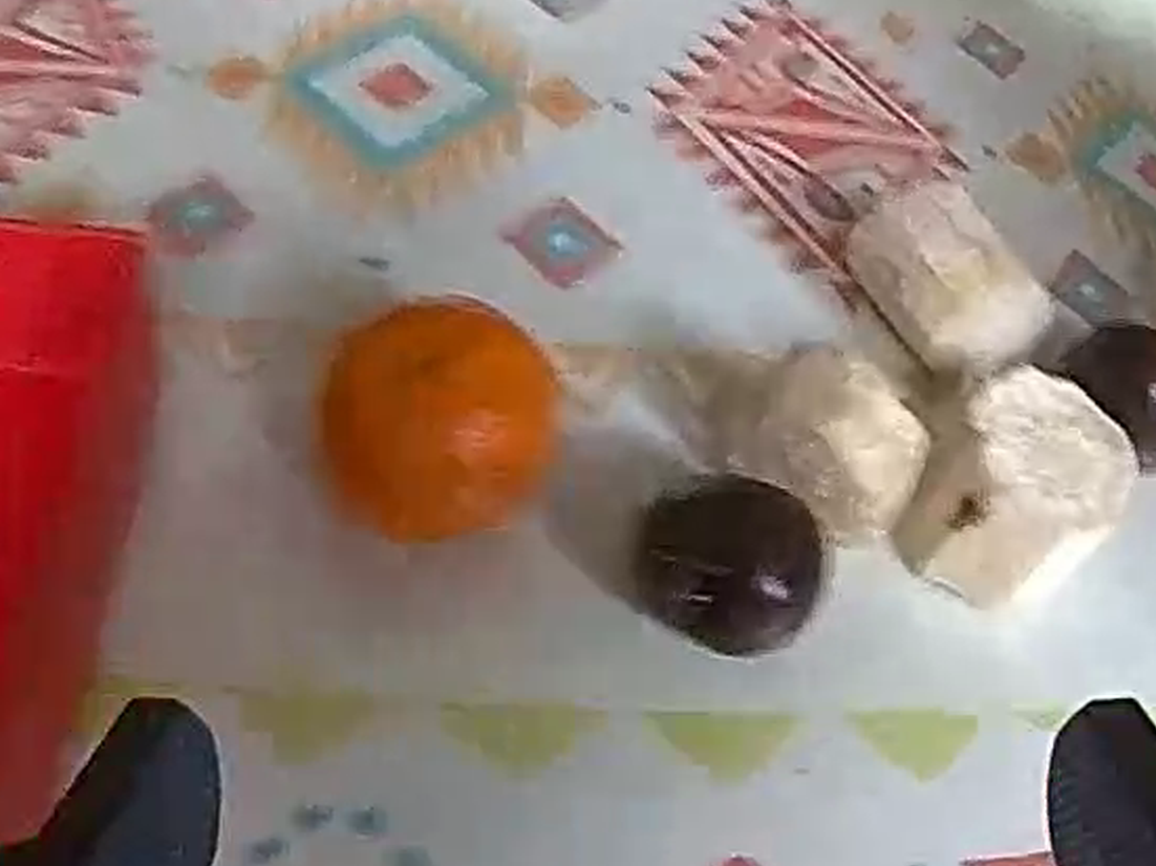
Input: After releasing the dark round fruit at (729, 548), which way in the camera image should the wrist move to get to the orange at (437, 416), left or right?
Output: left
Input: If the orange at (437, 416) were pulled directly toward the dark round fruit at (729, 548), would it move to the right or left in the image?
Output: right
